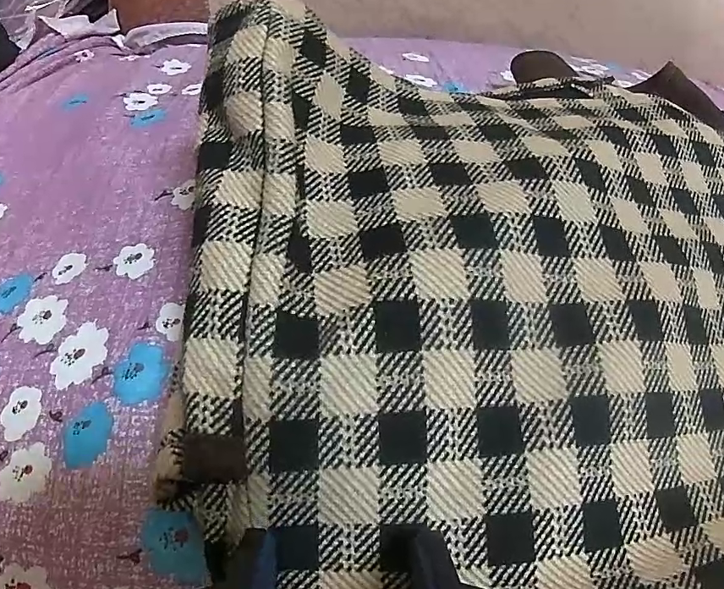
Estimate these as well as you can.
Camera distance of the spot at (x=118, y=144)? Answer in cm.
26.8 centimetres
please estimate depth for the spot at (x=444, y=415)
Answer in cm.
12.3 centimetres
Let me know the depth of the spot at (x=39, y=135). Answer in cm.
28.3 centimetres
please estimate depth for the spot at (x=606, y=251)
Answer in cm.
15.3 centimetres
